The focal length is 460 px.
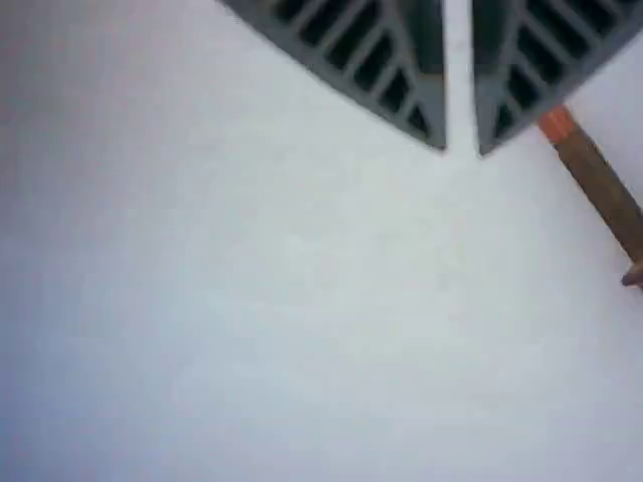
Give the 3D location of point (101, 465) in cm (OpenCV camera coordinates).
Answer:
(-11.1, 12.3, 24.4)

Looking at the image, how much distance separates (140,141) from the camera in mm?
259

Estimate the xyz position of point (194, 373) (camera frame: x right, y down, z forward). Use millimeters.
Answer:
(-65, 77, 256)

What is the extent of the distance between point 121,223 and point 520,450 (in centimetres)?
27.5

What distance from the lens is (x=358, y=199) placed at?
0.278 metres

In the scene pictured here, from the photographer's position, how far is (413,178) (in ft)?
0.933

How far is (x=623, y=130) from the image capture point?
30.9cm

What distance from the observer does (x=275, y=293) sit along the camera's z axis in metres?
0.265

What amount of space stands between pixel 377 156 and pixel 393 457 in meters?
0.181

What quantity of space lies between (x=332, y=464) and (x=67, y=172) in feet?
0.729

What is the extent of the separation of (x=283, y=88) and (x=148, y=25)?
8.5cm

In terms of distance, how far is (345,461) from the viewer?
26.7 centimetres

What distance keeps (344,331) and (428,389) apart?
63 millimetres

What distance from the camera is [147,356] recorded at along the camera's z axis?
252mm

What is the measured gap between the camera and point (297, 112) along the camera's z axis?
0.276 metres

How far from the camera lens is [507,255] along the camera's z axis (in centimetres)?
29.0

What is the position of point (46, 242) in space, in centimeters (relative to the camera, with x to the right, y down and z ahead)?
(-14.2, 0.4, 24.7)

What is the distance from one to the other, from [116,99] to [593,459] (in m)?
0.365
